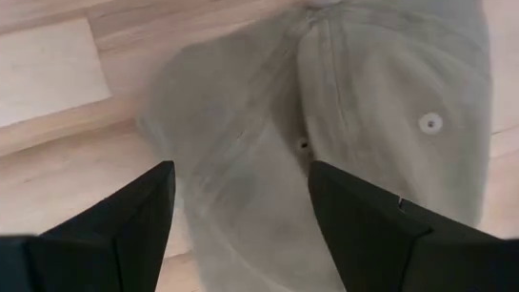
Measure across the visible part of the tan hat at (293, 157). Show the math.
Real size ≈ 14.9 cm
Edges: (180, 200), (491, 85)
Size in pixels = √((491 - 180)² + (200 - 85)²) = 332 px
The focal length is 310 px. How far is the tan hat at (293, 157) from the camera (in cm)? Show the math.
Distance = focal length × real size / size in pixels = 310 × 14.9 / 332 = 13.9 cm
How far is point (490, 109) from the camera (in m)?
0.123
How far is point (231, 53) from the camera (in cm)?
16.1
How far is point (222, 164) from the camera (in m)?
0.120
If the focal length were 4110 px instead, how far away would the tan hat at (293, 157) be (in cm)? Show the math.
Distance = focal length × real size / size in pixels = 4110 × 14.9 / 332 = 184.5 cm
